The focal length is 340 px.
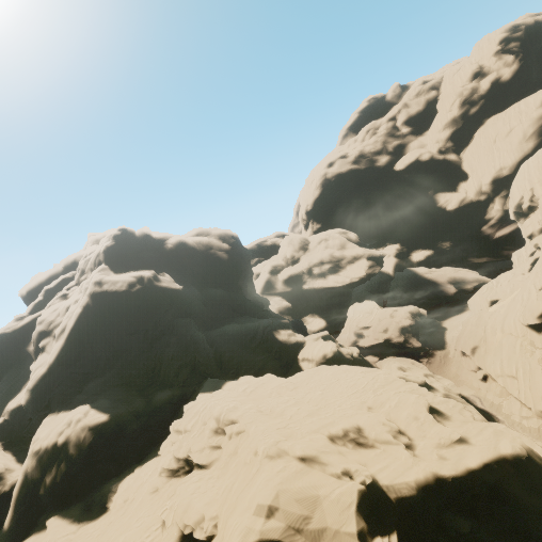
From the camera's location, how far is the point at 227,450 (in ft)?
86.0

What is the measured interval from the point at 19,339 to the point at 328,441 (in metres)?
51.8

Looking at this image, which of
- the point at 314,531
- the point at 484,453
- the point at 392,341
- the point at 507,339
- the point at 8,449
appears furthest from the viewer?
the point at 392,341

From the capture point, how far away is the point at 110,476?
107 ft

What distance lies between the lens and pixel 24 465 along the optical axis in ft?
106

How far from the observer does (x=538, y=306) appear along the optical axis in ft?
140

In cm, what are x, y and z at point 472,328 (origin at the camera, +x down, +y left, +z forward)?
(916, -3102, 5466)

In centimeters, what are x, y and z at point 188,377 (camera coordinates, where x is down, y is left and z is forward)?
(1422, 1106, 4394)

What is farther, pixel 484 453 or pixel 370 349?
pixel 370 349

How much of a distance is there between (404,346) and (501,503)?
38577 mm

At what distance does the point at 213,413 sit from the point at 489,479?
68.1 feet

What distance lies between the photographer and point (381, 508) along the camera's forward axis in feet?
63.3

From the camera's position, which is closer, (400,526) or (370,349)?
(400,526)

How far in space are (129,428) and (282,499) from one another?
23837 millimetres

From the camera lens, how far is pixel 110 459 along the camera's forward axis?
33491mm

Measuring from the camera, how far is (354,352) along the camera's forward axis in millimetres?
50971

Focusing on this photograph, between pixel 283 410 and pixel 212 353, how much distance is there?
71.4 ft

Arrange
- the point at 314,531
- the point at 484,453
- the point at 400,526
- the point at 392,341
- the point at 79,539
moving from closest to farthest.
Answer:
the point at 314,531
the point at 400,526
the point at 484,453
the point at 79,539
the point at 392,341

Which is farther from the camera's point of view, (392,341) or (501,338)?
(392,341)

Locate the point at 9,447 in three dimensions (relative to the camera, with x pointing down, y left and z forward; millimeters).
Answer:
(21436, 31665, 38431)

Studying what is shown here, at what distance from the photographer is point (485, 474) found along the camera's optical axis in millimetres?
22999

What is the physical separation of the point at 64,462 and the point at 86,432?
122 inches

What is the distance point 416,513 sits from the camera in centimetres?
1999
